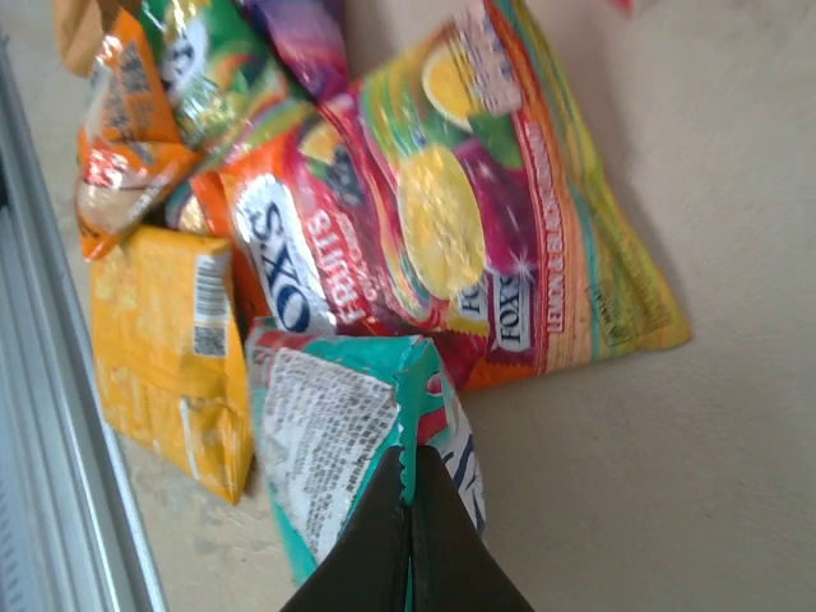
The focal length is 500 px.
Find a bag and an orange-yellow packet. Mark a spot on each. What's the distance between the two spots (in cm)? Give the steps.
Bag: pixel (440, 204), depth ≈ 17.3 cm
Orange-yellow packet: pixel (171, 369), depth ≈ 23.6 cm
Gap in the image plane ≈ 13.9 cm
Depth gap = 23.6 - 17.3 = 6.3 cm
Distance = sqrt(gap in the image plane^2 + depth gap^2) = sqrt(13.9^2 + 6.3^2) = 15.3 cm
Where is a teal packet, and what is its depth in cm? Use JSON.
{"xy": [338, 400], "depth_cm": 13.1}
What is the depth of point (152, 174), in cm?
22.5
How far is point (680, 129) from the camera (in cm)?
17.0
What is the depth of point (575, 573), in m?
0.171
